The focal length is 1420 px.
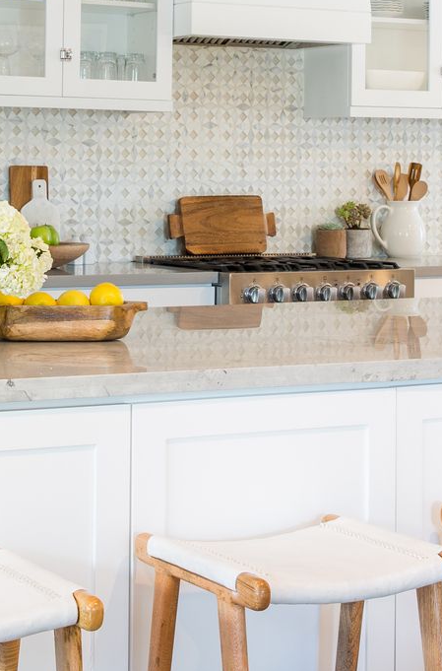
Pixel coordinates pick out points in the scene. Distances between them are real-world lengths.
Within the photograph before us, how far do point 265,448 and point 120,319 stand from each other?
15.9 inches

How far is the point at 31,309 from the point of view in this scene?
265cm

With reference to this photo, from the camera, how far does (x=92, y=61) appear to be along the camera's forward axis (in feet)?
16.4

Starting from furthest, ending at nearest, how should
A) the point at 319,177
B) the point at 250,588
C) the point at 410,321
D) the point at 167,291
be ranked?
1. the point at 319,177
2. the point at 167,291
3. the point at 410,321
4. the point at 250,588

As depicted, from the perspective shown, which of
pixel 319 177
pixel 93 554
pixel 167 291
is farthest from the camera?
pixel 319 177

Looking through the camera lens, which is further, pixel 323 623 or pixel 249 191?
pixel 249 191

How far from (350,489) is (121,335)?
528 millimetres

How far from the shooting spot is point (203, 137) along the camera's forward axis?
556 cm

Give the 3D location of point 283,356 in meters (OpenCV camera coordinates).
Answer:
(0.11, 0.04, 2.46)

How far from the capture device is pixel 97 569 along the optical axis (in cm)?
233

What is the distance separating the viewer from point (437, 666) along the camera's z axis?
7.22 ft

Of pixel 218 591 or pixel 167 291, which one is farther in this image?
pixel 167 291

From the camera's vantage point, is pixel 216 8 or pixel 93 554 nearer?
pixel 93 554

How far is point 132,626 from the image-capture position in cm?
237

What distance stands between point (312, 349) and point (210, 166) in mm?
3093

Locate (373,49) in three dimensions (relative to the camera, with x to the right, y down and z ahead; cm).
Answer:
(58, -109, 543)

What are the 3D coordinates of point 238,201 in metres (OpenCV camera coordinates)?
(0.07, -0.52, 5.56)

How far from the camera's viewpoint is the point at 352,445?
2.53 metres

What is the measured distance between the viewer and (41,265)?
2.54 metres

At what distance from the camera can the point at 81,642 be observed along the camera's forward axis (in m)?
2.07

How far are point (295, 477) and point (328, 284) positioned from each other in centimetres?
256

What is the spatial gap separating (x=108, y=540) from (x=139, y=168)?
3.27 meters

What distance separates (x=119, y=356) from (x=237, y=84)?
332 cm
